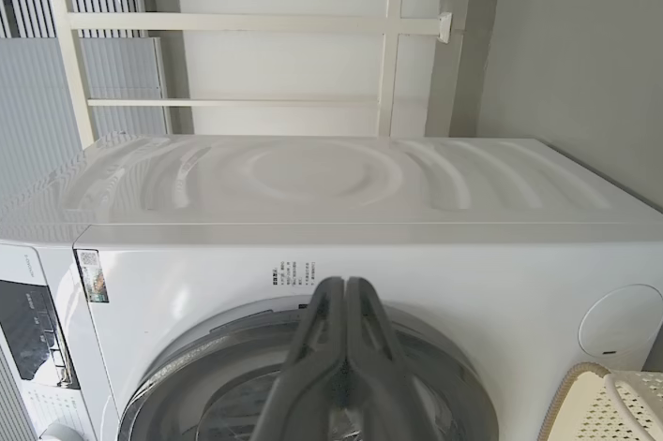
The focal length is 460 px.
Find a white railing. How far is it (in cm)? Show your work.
Pixel: (392, 25)
Edge pixels: (52, 12), (401, 0)
Apparent span = √((401 − 52)² + (12 − 0)²) = 349 px
True span ≈ 80.6 cm
Distance = focal length × true span ÷ apparent span = 460 × 80.6 ÷ 349 = 106.2 cm
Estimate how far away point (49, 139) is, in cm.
133.1
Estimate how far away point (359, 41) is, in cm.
114.4
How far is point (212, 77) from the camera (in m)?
1.169
